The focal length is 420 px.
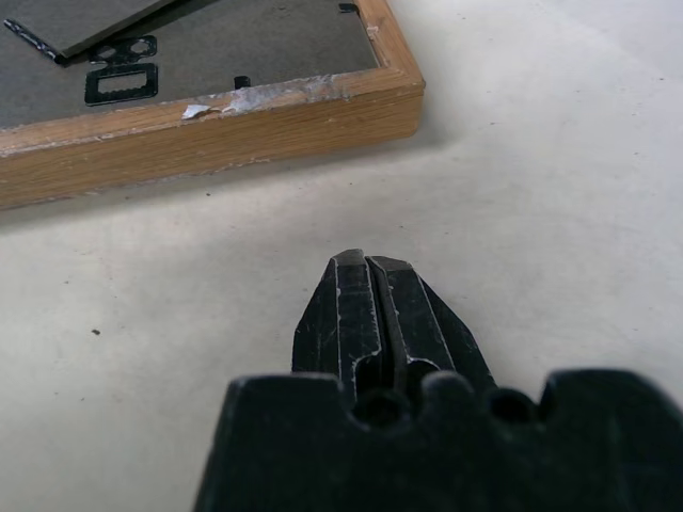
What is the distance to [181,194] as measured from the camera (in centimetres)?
13.3

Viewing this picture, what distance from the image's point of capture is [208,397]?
10.1cm

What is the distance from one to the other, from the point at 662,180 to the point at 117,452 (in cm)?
17.1

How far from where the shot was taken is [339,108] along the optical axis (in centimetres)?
12.0

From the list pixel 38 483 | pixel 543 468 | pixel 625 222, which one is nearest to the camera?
pixel 543 468

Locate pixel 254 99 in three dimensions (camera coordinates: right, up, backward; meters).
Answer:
(-0.023, 0.043, -0.116)

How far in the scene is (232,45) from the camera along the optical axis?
13.9 cm

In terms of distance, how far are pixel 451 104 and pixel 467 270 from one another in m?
0.061

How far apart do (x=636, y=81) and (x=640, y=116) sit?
0.063ft

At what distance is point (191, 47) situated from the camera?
0.455ft

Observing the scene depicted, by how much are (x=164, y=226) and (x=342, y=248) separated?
5.5 centimetres

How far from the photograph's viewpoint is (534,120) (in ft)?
0.470

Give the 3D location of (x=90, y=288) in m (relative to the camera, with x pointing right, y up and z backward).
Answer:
(-0.069, -0.009, -0.118)

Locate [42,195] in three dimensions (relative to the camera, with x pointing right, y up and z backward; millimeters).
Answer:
(-89, 18, -126)

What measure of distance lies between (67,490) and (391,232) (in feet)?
0.332

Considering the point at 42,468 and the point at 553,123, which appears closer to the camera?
the point at 42,468

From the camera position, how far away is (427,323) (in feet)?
0.234

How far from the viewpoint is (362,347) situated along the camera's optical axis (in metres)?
0.067

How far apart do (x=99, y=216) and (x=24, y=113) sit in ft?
0.120

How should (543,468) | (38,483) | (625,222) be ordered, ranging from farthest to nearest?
1. (625,222)
2. (38,483)
3. (543,468)

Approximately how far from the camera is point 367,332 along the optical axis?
0.070 m

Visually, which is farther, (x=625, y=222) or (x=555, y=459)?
(x=625, y=222)

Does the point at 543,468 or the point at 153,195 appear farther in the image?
the point at 153,195
